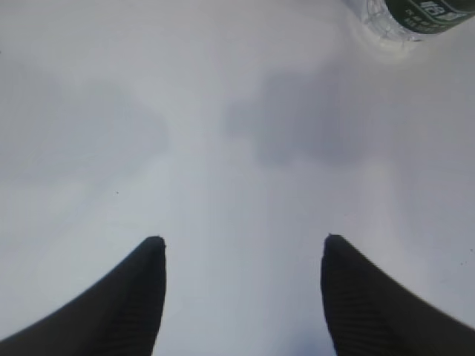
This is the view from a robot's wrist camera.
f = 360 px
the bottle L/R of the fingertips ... Right.
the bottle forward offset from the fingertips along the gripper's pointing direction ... 144 mm.
